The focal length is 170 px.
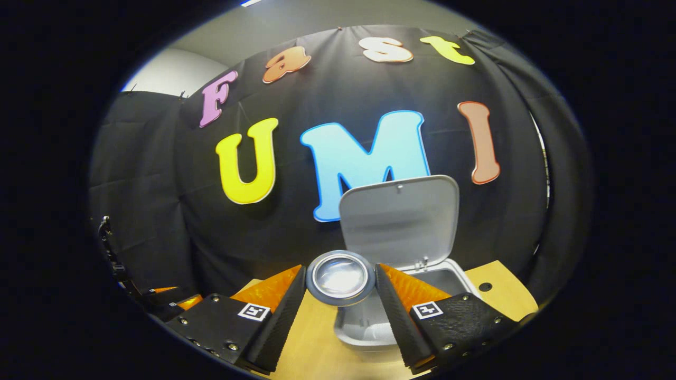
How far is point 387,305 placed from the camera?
0.283 ft

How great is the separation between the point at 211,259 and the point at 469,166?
1105 millimetres

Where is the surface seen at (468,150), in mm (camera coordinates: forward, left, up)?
(361, -374, 146)

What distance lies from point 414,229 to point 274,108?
573mm

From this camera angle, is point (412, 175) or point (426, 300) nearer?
point (426, 300)

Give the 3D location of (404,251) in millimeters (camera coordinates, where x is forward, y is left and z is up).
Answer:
(265, -116, -113)

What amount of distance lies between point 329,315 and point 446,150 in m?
0.674

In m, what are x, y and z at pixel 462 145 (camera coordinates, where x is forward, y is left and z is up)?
(0.363, -0.351, 0.159)

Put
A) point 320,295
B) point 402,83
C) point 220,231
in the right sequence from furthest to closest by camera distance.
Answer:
point 220,231, point 402,83, point 320,295

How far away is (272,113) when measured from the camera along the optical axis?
48.1 centimetres

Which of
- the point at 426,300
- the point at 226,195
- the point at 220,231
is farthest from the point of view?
the point at 220,231

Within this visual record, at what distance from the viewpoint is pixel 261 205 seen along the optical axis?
527 mm

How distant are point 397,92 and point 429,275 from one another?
53.5 centimetres

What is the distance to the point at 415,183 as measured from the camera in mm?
223

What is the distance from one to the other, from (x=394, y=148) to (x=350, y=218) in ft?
0.838

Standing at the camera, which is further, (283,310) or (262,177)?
(262,177)

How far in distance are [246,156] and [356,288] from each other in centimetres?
56.9

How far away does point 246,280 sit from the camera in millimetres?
632

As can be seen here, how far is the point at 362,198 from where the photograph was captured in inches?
9.63

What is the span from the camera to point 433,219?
23.4 cm

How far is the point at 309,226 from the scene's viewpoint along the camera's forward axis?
0.502 m

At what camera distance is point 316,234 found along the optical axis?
50.3 centimetres

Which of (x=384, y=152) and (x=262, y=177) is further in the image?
(x=262, y=177)
